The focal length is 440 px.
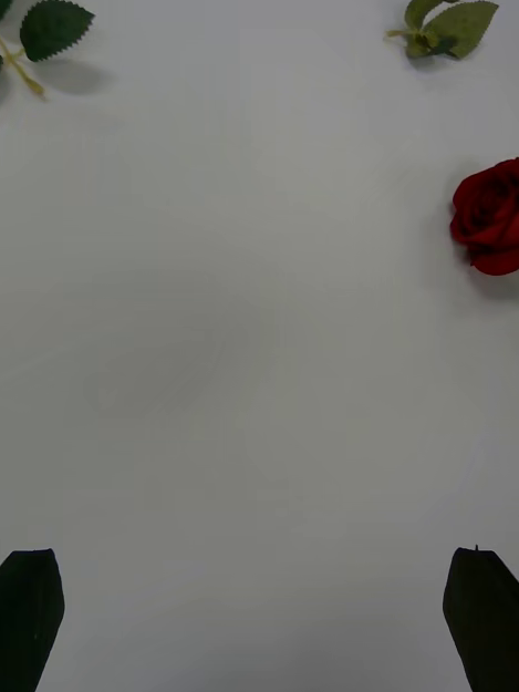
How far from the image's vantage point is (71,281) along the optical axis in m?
0.233

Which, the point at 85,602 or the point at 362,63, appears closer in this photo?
the point at 85,602

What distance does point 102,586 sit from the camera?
0.206m

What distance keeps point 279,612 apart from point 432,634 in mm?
102

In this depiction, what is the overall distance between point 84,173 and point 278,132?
13.7 cm

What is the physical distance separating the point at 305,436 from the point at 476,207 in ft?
0.695

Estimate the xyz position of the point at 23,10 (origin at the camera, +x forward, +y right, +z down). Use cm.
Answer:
(25.7, -14.1, -20.2)

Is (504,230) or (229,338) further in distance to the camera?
(504,230)

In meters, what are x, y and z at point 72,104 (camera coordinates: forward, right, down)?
(0.256, -0.112, -0.144)

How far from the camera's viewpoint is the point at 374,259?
0.310 m

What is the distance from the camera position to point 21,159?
239 millimetres

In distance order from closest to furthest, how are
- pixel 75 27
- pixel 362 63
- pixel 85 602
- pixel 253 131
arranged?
pixel 85 602 < pixel 75 27 < pixel 253 131 < pixel 362 63

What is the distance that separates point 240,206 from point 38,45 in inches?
5.56

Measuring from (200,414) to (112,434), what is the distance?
4.8cm

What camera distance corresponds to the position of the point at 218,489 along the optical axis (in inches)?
9.28

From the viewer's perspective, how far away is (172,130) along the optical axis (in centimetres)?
27.6

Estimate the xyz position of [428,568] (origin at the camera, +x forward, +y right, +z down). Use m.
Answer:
(0.269, 0.106, 0.139)

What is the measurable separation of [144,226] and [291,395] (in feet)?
0.438

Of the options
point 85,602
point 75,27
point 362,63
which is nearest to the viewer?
point 85,602

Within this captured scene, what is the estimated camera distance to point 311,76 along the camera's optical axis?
0.328 metres

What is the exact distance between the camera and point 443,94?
378 mm

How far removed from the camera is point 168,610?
214mm

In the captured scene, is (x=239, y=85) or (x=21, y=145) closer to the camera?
(x=21, y=145)
